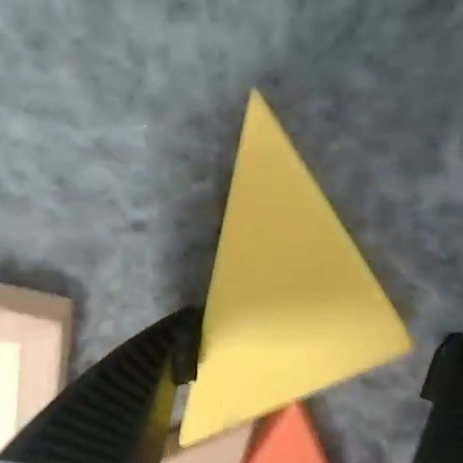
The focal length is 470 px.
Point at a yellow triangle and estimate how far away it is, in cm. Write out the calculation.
Location: (291, 283)
Edges: (213, 267), (390, 302)
Apparent size = √((390 − 213)² + (302 − 267)²) = 180 px
Real size ≈ 3.9 cm
Depth = focal length × real size ÷ apparent size = 470 × 3.9 ÷ 180 = 10.2 cm
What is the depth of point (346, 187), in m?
0.10
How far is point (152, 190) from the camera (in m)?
0.10
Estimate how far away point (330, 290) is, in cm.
10.1
